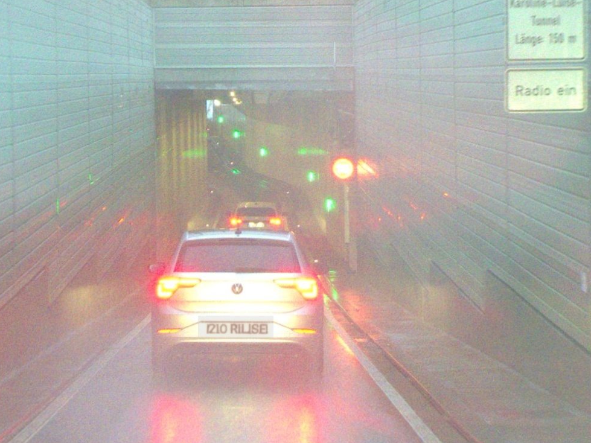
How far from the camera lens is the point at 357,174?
15.2 m

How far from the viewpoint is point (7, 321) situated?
60.9 feet

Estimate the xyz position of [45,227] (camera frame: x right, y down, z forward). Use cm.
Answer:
(-262, 6, 2160)

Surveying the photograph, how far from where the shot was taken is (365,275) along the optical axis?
49.8 feet

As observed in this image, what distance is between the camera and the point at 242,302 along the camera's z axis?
19.2 m

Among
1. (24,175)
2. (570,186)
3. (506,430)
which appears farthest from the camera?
(24,175)

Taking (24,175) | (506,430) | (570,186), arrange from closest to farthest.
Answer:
(506,430) < (570,186) < (24,175)

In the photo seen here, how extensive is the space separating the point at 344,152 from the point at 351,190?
0.28m

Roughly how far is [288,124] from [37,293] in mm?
6296

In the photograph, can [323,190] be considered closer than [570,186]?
Yes

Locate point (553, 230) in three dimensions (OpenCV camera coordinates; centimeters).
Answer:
(225, 7, 1808)

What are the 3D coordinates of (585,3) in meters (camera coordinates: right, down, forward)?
(2.10, -1.56, 15.00)

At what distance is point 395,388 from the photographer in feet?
49.4

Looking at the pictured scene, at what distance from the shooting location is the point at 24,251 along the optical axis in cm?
1968

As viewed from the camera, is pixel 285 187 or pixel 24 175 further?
pixel 24 175

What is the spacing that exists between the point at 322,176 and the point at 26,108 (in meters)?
5.70

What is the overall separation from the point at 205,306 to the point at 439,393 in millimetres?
4575

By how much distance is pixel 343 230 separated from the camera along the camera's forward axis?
598 inches

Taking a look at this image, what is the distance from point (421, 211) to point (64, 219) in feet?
30.2

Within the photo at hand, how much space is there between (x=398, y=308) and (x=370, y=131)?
4.26ft

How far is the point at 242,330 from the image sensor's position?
1918 centimetres

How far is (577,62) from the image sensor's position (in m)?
15.0
